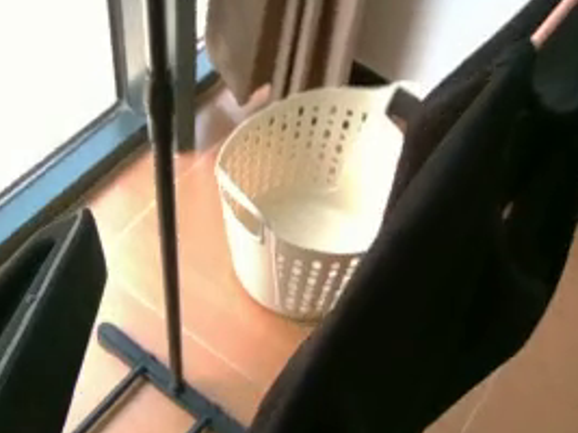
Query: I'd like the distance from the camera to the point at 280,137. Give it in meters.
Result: 1.500 m
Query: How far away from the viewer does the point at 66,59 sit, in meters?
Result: 1.594 m
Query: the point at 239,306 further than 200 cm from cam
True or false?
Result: False
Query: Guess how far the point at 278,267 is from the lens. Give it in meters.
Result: 1.309 m
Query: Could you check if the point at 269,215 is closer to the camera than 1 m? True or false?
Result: False
